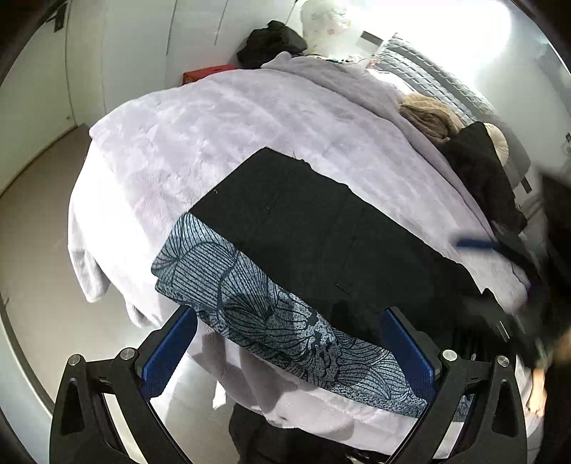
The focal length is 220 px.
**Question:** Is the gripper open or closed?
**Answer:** The gripper is open, with its two fingers spread wide apart.

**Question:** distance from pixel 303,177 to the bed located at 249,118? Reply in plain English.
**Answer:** Roughly 124 millimeters in a straight line.

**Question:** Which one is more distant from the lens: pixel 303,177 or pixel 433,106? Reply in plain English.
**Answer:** Pixel 433,106 lies farther out.

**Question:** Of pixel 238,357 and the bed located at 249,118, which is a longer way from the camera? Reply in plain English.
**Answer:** That's the bed located at 249,118.

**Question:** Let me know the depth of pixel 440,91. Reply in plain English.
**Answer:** It's 1055 millimeters away.

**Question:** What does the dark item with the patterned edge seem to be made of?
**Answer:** Soft fabric

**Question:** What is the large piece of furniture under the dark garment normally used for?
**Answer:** It is normally used for sleeping or resting on.

